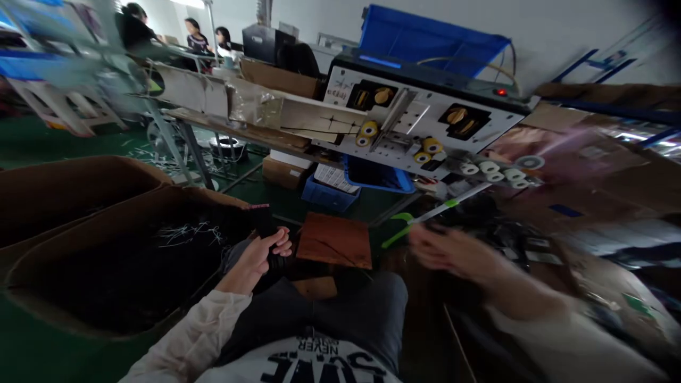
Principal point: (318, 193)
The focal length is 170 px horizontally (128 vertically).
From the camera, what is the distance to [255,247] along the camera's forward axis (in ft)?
1.048

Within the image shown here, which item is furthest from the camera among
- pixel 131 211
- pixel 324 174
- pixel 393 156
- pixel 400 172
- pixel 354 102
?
pixel 324 174

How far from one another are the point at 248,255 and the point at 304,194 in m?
1.052

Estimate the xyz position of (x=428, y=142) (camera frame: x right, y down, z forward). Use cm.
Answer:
(25.7, -15.7, 38.9)

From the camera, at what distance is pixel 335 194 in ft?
4.154

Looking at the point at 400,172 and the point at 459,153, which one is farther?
the point at 400,172

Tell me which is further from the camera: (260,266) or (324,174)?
(324,174)

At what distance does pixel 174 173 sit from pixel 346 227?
61.61 inches

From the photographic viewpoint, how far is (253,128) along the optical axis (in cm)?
61.8

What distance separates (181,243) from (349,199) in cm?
103.2

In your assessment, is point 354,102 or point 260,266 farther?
point 354,102

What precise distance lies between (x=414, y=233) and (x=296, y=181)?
3.811 ft

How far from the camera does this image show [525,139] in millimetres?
1793

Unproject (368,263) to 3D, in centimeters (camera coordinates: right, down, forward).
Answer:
(17.7, 32.6, 58.5)

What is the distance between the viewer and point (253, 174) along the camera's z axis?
1.543 m

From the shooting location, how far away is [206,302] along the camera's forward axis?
26.3 cm

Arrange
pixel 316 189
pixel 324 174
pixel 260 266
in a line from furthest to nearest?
pixel 316 189 > pixel 324 174 > pixel 260 266

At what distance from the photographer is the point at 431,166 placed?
0.494m

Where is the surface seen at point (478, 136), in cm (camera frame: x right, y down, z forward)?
(38.5, -18.2, 39.9)

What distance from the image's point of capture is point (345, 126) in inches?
17.87

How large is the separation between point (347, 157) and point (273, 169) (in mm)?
823

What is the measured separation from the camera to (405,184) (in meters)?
0.544

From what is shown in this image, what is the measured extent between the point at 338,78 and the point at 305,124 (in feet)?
0.496
